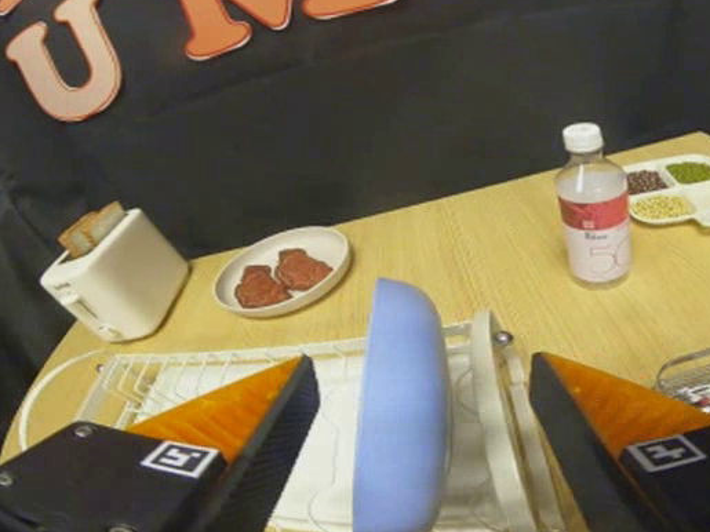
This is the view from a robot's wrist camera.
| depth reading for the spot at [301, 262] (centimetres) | 59 |
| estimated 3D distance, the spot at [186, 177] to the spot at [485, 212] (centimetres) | 50 |
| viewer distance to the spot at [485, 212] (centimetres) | 56 |
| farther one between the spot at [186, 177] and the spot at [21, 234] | spot at [21, 234] |
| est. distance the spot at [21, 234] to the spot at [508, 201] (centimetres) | 103 |
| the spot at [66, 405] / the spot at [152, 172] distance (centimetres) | 48 |
